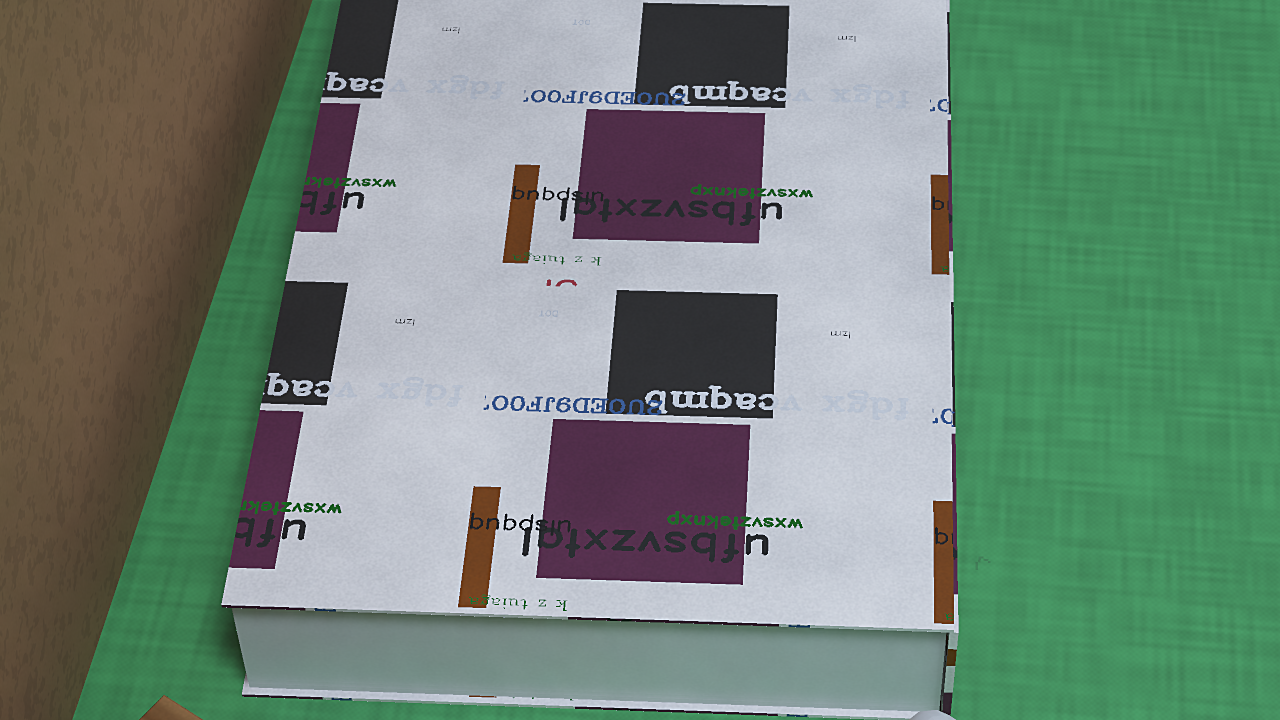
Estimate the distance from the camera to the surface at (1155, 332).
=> about 733 mm
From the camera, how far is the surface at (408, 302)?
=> about 698 mm
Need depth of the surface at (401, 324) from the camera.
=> about 694 mm
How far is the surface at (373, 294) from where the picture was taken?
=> about 700 mm
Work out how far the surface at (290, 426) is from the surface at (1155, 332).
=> about 225 mm
